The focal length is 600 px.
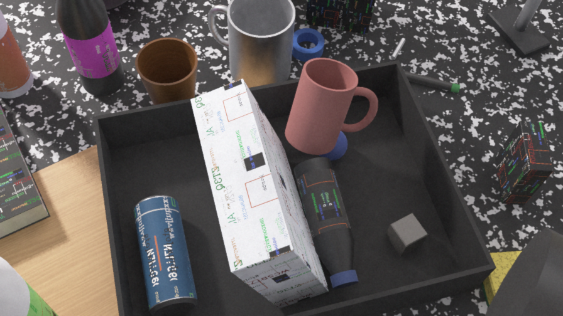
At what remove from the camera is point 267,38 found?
0.76m

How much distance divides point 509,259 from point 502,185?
11.2 centimetres

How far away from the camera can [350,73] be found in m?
0.71

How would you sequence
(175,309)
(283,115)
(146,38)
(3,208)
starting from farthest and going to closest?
(146,38) → (283,115) → (3,208) → (175,309)

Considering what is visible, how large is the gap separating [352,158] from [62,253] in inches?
15.10

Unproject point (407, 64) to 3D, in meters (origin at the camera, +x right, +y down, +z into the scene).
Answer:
(0.188, -0.139, 0.893)

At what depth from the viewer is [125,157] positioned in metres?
0.79

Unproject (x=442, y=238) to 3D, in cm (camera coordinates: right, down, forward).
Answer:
(20.0, 10.0, 74.6)

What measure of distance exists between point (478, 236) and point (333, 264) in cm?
16.5

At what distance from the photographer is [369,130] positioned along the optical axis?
0.82 metres

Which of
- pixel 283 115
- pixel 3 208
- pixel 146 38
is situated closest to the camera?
pixel 3 208

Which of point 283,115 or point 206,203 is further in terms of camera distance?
point 283,115

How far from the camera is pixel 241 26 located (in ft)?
2.78

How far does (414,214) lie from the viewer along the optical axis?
2.497ft

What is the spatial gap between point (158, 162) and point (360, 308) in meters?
0.32

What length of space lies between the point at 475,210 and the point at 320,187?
0.22 m

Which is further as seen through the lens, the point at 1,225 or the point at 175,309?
the point at 1,225

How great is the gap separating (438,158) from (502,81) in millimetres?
237

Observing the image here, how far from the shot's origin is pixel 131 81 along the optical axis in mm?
854

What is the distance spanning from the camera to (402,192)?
2.548ft

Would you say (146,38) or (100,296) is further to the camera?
(146,38)

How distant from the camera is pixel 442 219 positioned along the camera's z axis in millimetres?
751

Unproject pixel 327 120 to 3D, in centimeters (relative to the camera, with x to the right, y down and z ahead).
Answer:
(5.3, -4.4, 69.5)
